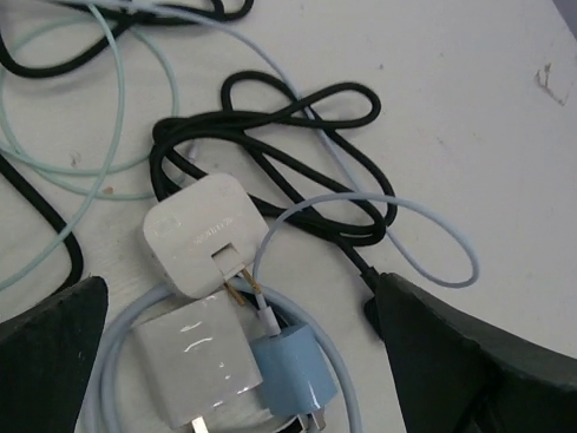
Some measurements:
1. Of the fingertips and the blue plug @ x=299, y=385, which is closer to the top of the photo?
the fingertips
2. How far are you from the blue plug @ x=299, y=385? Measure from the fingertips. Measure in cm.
12.2
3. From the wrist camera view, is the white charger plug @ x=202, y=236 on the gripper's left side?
yes
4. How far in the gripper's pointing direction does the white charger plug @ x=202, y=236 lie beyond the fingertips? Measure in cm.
7.6
